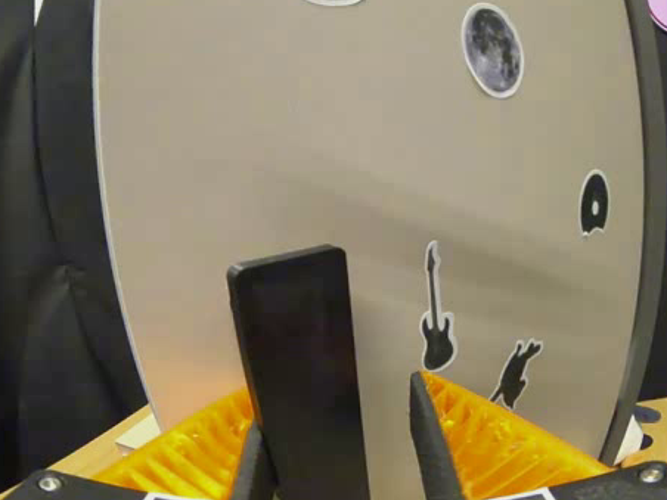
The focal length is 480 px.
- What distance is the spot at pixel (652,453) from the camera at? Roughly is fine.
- Its depth is about 63 centimetres.
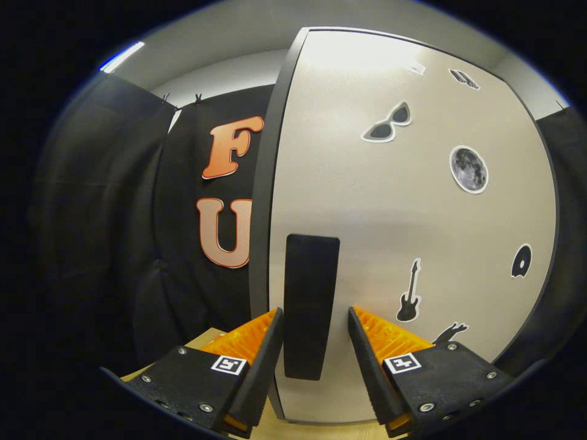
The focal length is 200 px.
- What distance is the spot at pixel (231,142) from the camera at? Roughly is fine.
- Its depth is about 72 centimetres.
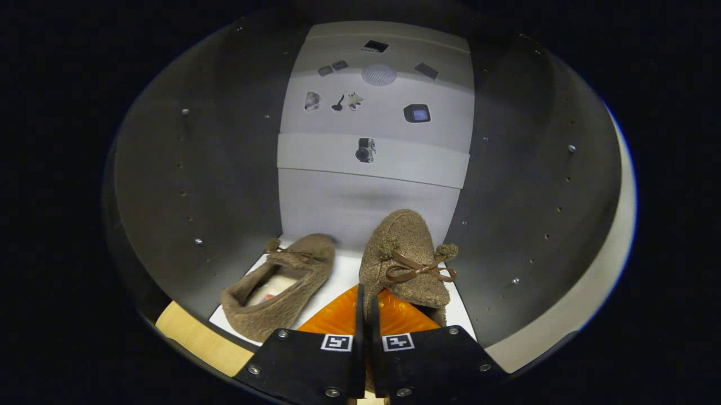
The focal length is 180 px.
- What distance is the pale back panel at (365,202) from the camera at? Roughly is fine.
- Its depth is about 32 centimetres.
